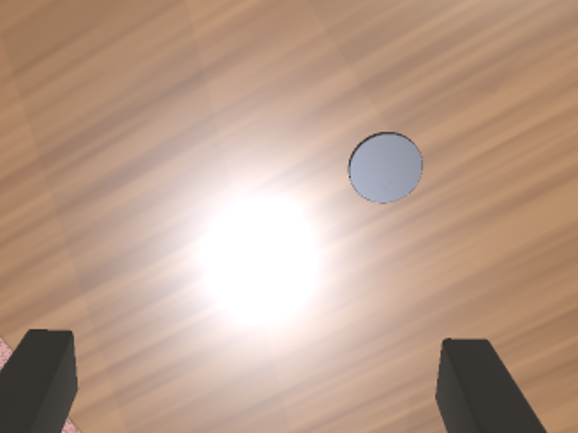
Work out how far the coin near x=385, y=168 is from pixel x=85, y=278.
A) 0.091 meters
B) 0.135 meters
A
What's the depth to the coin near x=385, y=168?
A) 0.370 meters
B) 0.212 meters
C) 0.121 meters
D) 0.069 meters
B
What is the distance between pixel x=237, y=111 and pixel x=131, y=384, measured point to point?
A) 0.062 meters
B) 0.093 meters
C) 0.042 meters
B
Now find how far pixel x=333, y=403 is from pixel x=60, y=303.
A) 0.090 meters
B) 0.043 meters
A
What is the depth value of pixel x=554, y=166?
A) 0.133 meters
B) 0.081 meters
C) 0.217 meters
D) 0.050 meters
C
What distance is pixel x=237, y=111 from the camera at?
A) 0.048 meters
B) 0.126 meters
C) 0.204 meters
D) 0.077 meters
C
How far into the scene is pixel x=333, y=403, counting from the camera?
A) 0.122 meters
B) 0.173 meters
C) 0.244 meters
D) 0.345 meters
C
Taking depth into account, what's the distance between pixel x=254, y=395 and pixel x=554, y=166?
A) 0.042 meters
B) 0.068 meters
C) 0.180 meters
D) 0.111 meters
D
